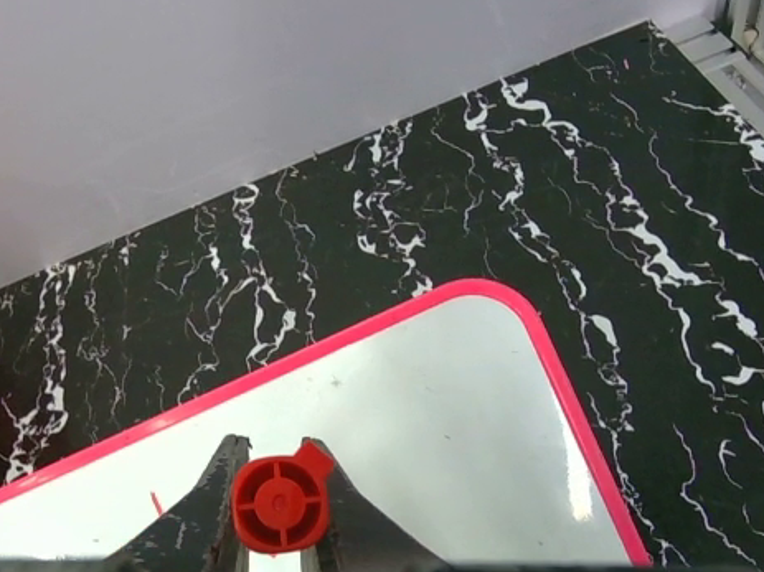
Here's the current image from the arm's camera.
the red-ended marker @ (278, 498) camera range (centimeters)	10
